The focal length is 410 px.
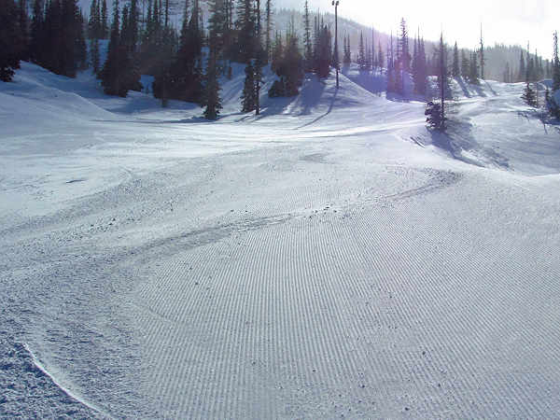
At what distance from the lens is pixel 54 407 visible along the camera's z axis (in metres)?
2.19

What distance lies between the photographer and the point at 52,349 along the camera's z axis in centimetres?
264

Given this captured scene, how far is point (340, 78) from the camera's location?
1747 inches

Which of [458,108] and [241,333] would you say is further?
[458,108]

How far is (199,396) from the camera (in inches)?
89.1

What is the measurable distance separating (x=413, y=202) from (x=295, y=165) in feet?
11.1

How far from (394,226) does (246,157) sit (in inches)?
220

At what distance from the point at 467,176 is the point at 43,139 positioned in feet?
38.4

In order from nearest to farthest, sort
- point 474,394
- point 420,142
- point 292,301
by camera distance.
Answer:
point 474,394
point 292,301
point 420,142

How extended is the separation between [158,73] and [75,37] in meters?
11.6

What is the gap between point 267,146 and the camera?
461 inches

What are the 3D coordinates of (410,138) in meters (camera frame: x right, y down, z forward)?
(5.43, -2.97, 16.82)

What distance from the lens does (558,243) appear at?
12.9ft

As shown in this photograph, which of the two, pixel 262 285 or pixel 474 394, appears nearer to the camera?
pixel 474 394

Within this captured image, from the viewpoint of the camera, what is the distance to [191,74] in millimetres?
40048

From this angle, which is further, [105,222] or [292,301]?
[105,222]

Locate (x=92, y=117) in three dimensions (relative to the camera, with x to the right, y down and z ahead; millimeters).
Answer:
(-9971, -4983, 23050)

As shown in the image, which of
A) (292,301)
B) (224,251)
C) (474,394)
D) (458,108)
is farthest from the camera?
(458,108)

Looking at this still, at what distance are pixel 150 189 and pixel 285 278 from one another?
4143 millimetres

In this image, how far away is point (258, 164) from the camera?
8.59 meters

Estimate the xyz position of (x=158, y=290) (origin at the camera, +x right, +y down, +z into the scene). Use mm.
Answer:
(-964, 645, 3387)

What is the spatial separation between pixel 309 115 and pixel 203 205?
92.3ft

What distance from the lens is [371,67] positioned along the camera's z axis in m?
74.2
